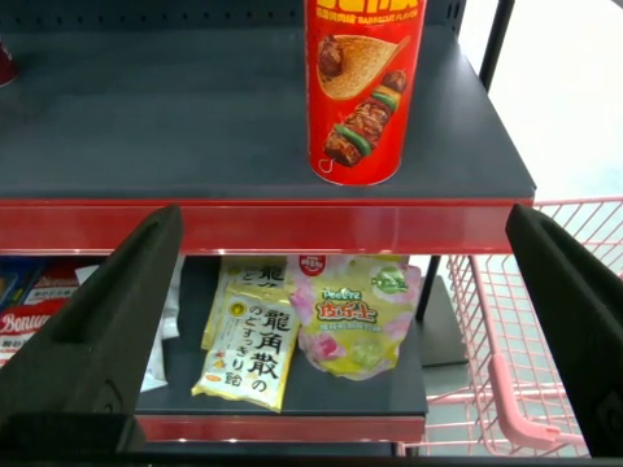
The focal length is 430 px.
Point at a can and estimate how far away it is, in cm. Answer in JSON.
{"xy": [361, 31], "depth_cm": 21.4}
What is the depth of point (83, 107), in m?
0.378
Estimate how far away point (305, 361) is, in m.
0.643
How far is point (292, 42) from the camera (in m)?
0.469
